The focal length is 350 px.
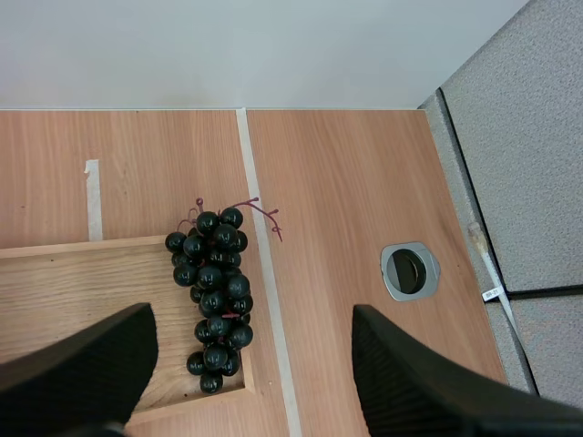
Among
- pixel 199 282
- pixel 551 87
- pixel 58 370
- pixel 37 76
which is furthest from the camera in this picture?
pixel 551 87

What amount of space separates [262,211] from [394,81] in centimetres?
23.0

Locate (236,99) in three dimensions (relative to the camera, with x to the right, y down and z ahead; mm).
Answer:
(-66, -142, 408)

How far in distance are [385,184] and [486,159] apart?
121 mm

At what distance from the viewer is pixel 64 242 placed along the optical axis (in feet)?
1.096

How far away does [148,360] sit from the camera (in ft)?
0.362

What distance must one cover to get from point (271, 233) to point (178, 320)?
0.429ft

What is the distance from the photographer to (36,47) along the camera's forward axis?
0.943ft

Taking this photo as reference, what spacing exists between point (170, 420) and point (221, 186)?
23.5 cm

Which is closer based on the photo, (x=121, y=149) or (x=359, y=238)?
(x=121, y=149)

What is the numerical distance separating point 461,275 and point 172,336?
0.349 meters

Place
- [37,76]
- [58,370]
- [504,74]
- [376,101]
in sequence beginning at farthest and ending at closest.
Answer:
[376,101] > [504,74] > [37,76] > [58,370]

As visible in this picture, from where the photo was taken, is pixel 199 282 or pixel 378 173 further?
pixel 378 173

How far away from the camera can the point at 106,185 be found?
359mm

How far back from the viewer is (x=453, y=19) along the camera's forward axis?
0.349 m

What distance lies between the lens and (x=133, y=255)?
33.9 centimetres

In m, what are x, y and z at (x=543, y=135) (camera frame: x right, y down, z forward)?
(0.252, -0.088, 0.353)

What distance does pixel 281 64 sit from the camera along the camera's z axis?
1.191 ft

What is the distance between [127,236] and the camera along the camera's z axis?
13.82 inches

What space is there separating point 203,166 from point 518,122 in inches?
13.59

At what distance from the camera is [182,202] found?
37.5 cm

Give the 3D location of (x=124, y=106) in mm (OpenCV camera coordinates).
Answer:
(-186, -126, 384)

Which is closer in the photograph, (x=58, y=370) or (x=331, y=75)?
(x=58, y=370)
